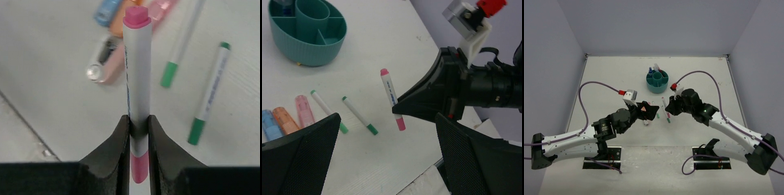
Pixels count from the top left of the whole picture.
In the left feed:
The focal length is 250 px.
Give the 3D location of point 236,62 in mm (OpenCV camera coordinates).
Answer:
(121, -40, 270)

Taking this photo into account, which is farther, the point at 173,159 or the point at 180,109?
the point at 180,109

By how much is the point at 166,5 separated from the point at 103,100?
0.480 feet

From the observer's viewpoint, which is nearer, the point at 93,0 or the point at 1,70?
the point at 93,0

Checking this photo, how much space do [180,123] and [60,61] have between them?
0.195 m

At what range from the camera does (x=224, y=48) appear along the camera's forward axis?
0.883 ft

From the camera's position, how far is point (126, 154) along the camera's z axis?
0.104 m

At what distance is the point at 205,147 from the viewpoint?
281 millimetres

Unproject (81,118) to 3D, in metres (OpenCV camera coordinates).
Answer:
(-0.067, 0.029, 0.344)

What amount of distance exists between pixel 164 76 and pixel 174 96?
27 millimetres

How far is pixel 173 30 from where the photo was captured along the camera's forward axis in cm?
29.9

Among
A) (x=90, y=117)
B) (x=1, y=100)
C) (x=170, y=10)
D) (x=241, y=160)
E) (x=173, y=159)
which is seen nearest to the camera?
(x=173, y=159)

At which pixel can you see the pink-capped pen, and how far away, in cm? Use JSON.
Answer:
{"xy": [138, 75], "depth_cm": 11.7}

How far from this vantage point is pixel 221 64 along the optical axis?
27.2 cm

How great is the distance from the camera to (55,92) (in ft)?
1.186

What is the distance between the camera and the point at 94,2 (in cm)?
34.3

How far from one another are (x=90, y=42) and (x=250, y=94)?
0.217 m

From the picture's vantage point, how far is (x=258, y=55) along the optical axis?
262mm
